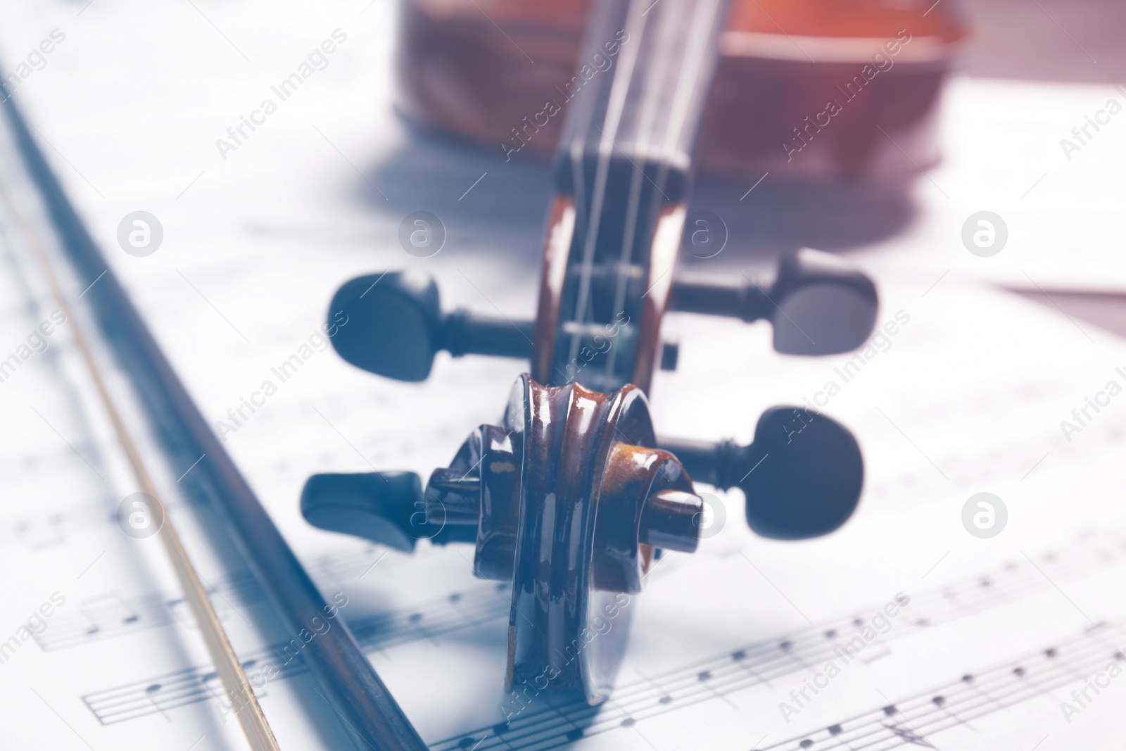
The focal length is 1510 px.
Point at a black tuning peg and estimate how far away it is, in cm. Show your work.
Location: (794, 303)
Edge pixels: (673, 294), (877, 307)
Size in the image = sqrt((877 - 673)^2 + (307 - 294)^2) = 204 px
Actual size: about 3.7 cm
Distance = focal length * actual size / size in the image = 1510 * 3.7 / 204 = 27.4 cm
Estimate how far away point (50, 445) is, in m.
0.293
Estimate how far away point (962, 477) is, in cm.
30.4
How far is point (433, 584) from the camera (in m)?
0.263
